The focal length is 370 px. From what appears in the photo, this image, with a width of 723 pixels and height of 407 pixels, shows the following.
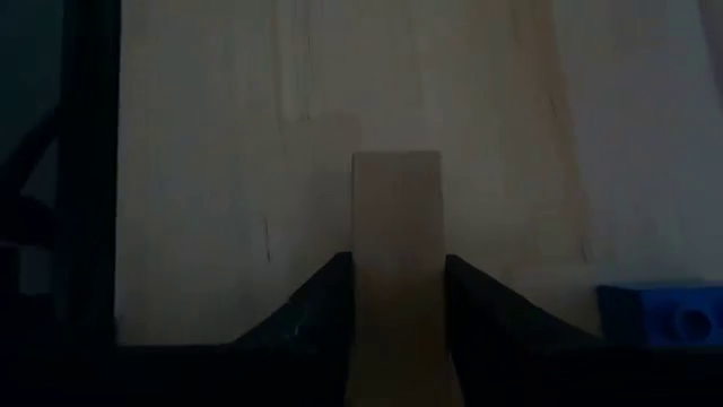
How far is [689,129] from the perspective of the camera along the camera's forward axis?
0.102 m

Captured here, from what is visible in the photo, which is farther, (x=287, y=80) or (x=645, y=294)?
(x=287, y=80)

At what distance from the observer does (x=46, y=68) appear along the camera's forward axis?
118 mm

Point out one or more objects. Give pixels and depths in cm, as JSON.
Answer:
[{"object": "tan wooden block", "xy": [395, 226], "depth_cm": 9.8}]

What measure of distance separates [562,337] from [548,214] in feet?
0.171

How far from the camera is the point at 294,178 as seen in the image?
4.28 inches

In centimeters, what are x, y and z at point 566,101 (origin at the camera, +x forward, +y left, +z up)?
(10.8, -6.0, 3.1)

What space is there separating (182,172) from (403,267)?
0.238 ft

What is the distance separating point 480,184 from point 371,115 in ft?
0.124

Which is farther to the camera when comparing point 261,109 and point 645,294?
point 261,109

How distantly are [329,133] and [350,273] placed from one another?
4.3 cm

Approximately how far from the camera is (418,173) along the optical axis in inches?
3.85

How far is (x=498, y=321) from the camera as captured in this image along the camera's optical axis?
67 mm

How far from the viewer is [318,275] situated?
0.090m

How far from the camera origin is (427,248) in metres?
0.097

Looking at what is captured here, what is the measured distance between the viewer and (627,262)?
0.333 feet

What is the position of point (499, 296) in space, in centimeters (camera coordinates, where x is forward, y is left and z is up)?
(7.6, -2.8, -1.9)
